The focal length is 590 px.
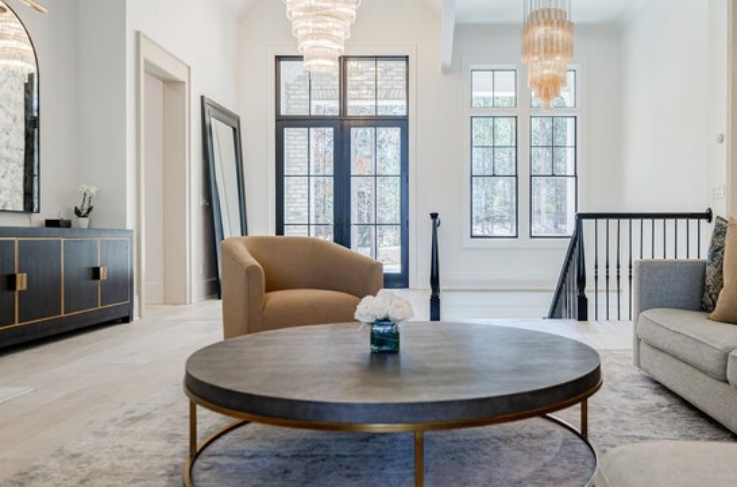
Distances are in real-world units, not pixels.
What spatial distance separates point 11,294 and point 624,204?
7.19 meters

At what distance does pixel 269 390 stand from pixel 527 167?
7.36 m

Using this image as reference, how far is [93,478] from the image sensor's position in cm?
177

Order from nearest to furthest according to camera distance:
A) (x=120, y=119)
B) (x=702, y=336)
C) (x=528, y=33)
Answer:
1. (x=702, y=336)
2. (x=120, y=119)
3. (x=528, y=33)

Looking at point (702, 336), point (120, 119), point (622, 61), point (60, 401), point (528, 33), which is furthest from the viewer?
point (622, 61)

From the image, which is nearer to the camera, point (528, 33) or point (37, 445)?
point (37, 445)

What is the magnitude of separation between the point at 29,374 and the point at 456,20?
22.4 feet

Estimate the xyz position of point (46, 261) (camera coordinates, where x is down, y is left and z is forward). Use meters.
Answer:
(0.12, 2.19, 4.08)

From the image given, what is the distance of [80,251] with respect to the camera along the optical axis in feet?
14.6

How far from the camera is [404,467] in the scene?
180cm

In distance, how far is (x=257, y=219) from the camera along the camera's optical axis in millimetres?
8270

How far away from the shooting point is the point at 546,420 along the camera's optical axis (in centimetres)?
223

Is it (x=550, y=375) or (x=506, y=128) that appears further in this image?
(x=506, y=128)

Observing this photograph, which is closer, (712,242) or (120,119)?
(712,242)

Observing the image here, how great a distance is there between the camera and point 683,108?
6056 mm

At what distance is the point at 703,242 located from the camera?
17.9 ft

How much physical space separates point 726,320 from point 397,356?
1465 millimetres

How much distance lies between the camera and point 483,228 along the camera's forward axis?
27.2 ft

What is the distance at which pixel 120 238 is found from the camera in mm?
5002

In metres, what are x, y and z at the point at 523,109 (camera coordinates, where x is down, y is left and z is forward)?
(-1.88, -2.18, 8.21)

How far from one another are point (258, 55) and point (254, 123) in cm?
94

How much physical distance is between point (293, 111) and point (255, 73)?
2.39 ft

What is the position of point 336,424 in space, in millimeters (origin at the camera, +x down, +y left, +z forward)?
(406, 71, 1307)
